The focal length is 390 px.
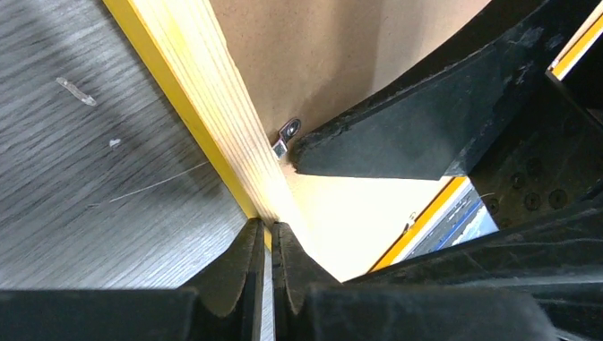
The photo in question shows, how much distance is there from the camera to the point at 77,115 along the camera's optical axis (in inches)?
3.59

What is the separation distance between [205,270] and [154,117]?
0.05 metres

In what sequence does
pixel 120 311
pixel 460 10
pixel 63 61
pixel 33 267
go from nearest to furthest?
pixel 120 311 → pixel 63 61 → pixel 33 267 → pixel 460 10

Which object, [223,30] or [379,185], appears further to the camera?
[379,185]

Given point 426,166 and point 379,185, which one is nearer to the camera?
point 426,166

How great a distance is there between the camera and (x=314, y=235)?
21.7 centimetres

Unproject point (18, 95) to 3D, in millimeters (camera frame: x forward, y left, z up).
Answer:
(79, 62, 16)

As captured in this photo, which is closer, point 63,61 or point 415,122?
point 63,61

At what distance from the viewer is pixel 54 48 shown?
8.0 centimetres

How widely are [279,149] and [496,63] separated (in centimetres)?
7.7

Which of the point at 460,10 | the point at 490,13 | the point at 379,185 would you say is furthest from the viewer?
the point at 379,185

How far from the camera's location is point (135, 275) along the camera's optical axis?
135 millimetres

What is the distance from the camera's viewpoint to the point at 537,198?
0.459 ft

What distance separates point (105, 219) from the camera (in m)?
0.11

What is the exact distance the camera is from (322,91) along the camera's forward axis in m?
0.15

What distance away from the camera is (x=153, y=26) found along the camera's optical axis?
8.0 cm

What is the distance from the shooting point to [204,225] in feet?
0.48

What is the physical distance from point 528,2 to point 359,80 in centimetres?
6.5

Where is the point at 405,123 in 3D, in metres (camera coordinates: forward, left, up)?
(0.139, -0.036, 0.016)

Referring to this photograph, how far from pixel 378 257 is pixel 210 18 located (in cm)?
26.9

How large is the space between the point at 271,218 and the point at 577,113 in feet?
0.35

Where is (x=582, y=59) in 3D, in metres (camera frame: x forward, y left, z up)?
(0.139, -0.095, 0.038)
